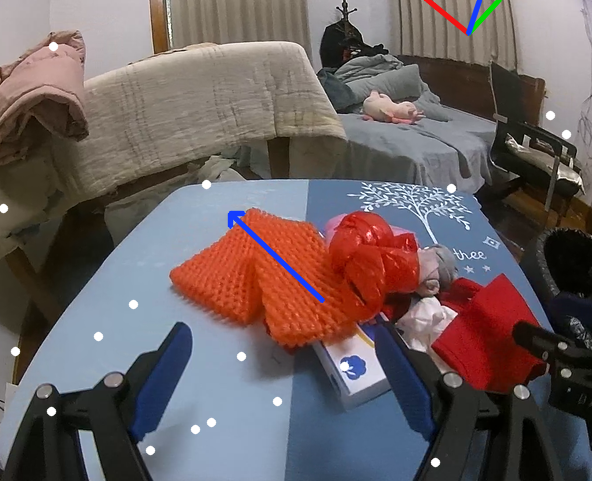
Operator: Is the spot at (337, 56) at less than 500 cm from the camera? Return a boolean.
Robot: true
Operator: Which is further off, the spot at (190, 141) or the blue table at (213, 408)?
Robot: the spot at (190, 141)
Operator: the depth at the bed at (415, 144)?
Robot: 88.9 cm
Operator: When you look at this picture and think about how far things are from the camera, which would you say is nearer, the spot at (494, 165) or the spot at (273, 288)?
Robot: the spot at (273, 288)
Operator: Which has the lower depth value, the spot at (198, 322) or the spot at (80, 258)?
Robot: the spot at (198, 322)
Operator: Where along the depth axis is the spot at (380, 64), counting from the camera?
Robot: 146.9 cm
